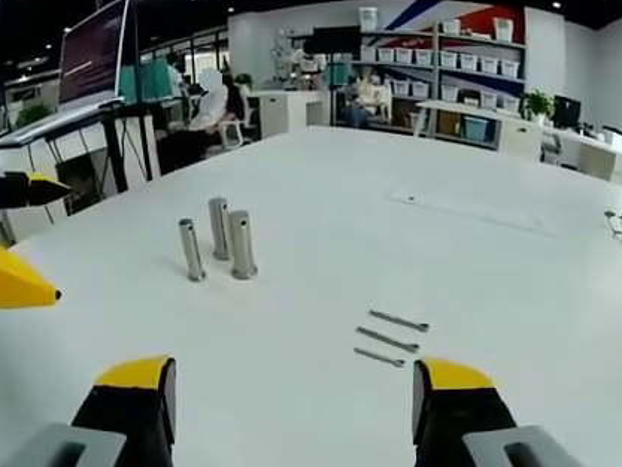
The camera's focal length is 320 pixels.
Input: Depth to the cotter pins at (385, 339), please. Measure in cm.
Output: around 23.1 cm
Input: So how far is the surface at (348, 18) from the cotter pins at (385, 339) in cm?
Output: around 600.1 cm
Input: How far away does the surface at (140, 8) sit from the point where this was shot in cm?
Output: around 131.8 cm
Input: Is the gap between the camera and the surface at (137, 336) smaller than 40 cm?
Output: yes
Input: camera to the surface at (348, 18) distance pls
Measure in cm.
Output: around 471.8 cm
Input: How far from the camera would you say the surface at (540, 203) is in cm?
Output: around 49.6 cm
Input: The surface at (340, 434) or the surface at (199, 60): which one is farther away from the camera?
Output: the surface at (199, 60)
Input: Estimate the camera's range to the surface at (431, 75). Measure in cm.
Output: around 428.7 cm
